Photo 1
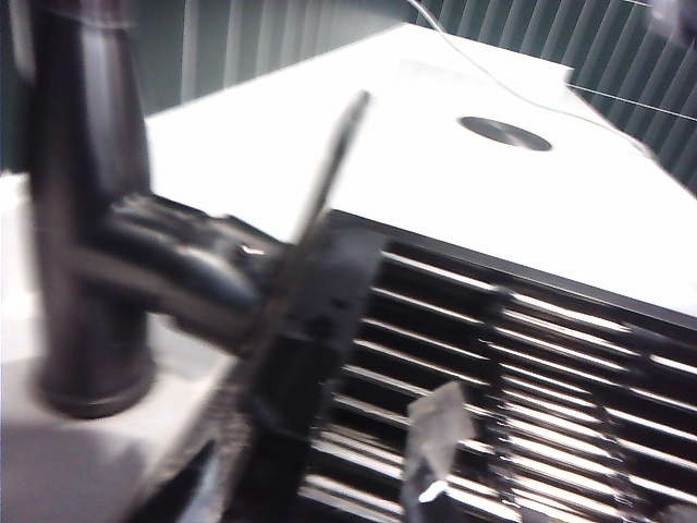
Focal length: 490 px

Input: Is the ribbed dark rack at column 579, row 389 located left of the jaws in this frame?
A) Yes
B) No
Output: B
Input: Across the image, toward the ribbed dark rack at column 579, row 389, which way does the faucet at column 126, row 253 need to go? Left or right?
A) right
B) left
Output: A
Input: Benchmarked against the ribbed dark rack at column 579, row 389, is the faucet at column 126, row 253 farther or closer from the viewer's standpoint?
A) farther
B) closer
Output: B
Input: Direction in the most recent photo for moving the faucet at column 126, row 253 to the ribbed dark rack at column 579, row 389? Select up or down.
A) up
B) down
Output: B
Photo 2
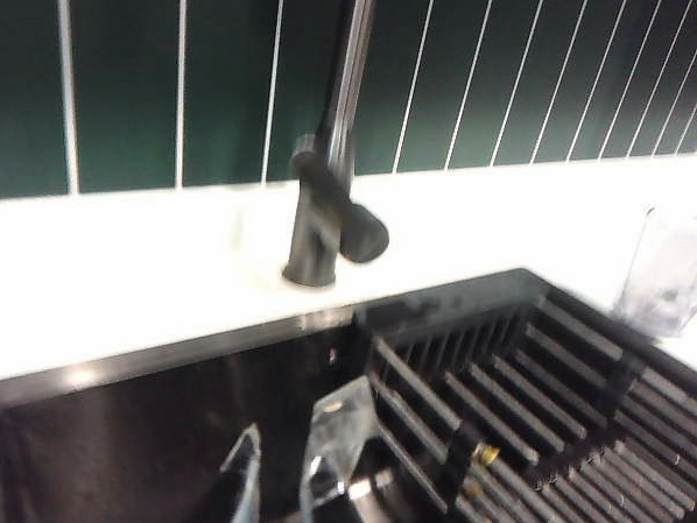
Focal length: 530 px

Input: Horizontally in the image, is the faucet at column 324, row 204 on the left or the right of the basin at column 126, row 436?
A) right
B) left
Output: A
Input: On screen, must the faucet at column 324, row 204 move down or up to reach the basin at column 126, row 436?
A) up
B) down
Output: B
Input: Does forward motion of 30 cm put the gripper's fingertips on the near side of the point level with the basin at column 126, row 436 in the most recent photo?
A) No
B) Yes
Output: A
